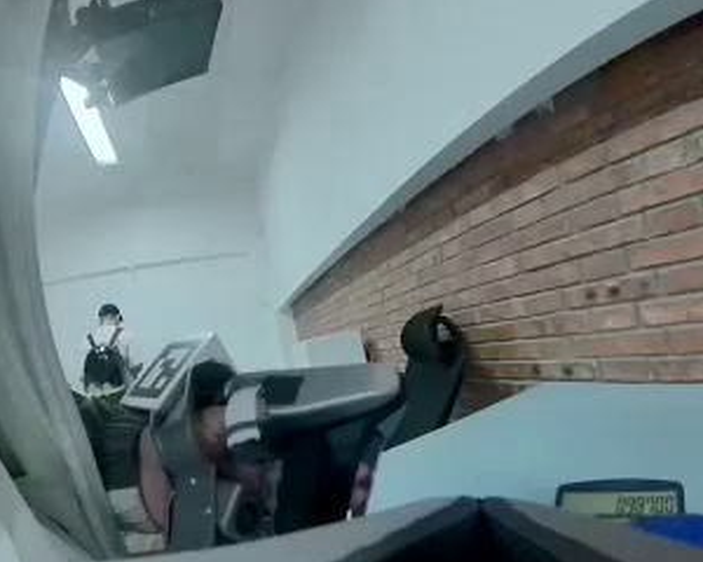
Work out how far the calculator seen at (x=622, y=497) is from the camera's viewpoint.
Options: 21 cm | 40 cm
Answer: 21 cm
How far off is the surface at (x=446, y=211) from whoever took this picture?
Options: 446 cm | 183 cm | 117 cm | 285 cm
Answer: 117 cm
How far back from the lens is the surface at (x=401, y=305)?
Options: 100 cm | 241 cm | 155 cm | 376 cm
Answer: 155 cm
Which is closer to where the photo was taken from, the surface at (x=221, y=52) or the surface at (x=572, y=33)?
Options: the surface at (x=221, y=52) | the surface at (x=572, y=33)
Answer: the surface at (x=572, y=33)
What depth would a depth sensor at the camera report for the surface at (x=371, y=127)?
Options: 78 cm | 387 cm | 227 cm | 133 cm
Answer: 133 cm
I'd like the distance from the camera to the surface at (x=329, y=69).
Options: 173 cm | 79 cm | 117 cm | 53 cm
Answer: 173 cm
